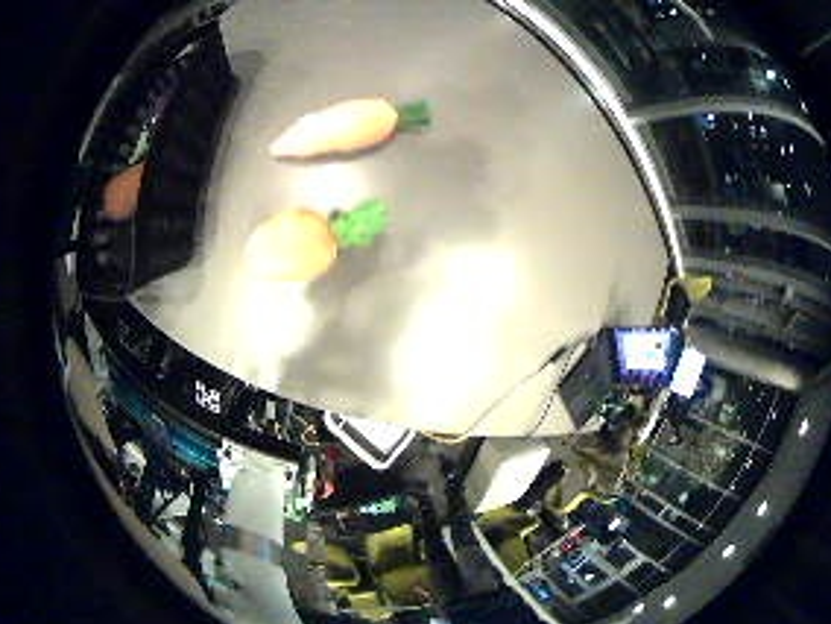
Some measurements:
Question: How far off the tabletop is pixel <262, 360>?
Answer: About 0.000 meters.

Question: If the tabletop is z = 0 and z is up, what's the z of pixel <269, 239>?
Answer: About 0.086 meters.

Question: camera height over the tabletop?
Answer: About 0.326 meters.

